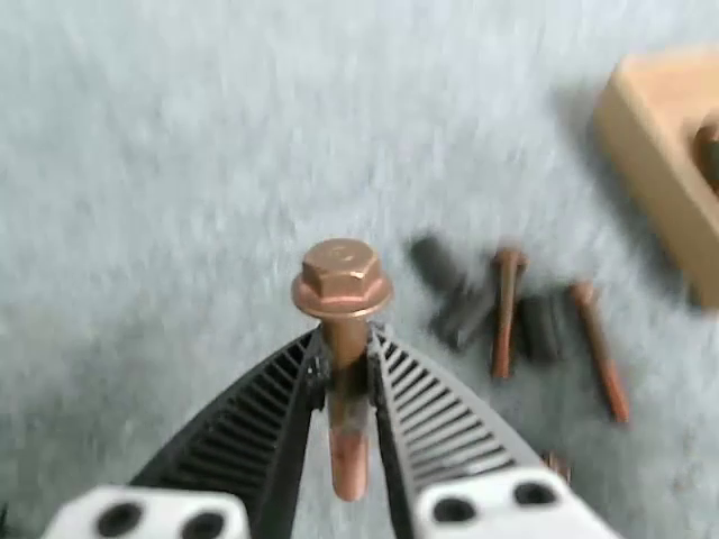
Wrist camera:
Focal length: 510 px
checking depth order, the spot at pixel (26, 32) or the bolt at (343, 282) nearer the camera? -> From the camera's viewpoint, the closer of the spot at pixel (26, 32) and the bolt at (343, 282) is the bolt at (343, 282).
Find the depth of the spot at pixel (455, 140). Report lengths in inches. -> From where the picture was taken, the spot at pixel (455, 140) is about 13.2 inches away.
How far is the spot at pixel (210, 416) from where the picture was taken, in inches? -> The range from the camera to the spot at pixel (210, 416) is 3.8 inches.
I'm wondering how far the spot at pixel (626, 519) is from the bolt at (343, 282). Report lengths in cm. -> In the real scene, the bolt at (343, 282) and the spot at pixel (626, 519) are separated by 20.6 centimetres, point to point.
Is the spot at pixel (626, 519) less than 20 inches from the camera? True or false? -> True.
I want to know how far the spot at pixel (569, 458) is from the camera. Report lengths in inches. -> Looking through the camera, the spot at pixel (569, 458) is about 9.6 inches away.
